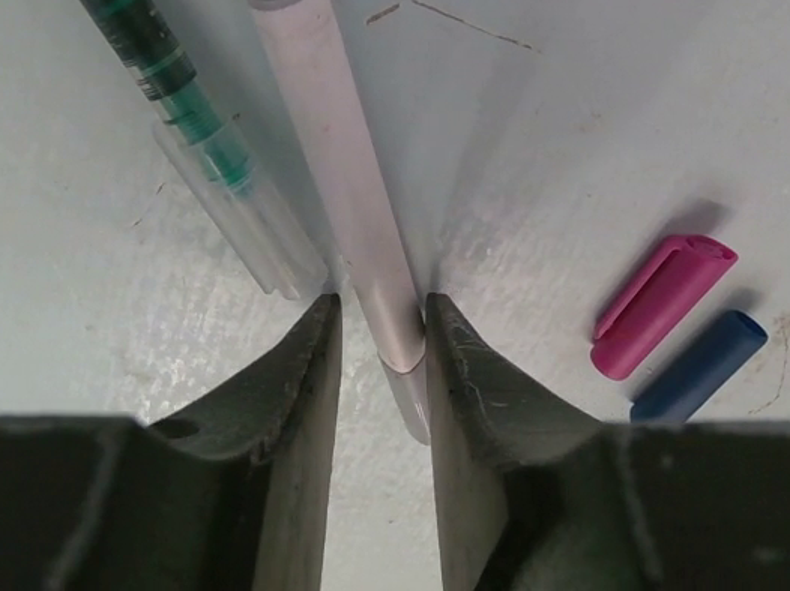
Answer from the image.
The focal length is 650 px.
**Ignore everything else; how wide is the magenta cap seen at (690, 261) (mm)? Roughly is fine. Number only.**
14

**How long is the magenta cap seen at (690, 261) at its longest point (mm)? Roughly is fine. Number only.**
41

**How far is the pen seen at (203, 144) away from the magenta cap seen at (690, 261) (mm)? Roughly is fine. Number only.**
107

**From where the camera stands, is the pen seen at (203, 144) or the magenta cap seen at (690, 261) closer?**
pen

